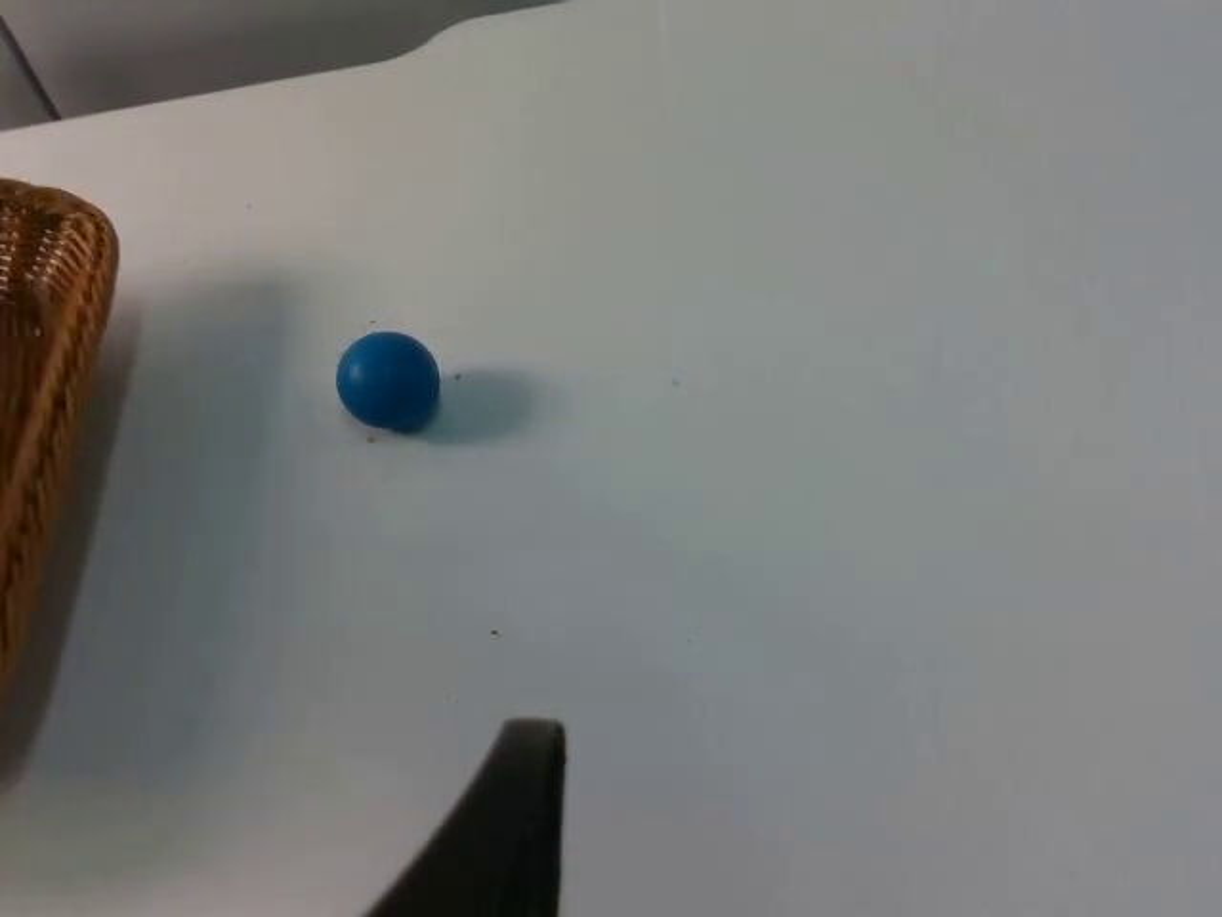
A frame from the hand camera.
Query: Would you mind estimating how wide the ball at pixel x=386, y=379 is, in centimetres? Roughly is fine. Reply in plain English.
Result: To grasp the ball at pixel x=386, y=379, the gripper must open about 4 cm.
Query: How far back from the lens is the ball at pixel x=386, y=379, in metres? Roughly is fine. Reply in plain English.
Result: The depth of the ball at pixel x=386, y=379 is 0.48 m.
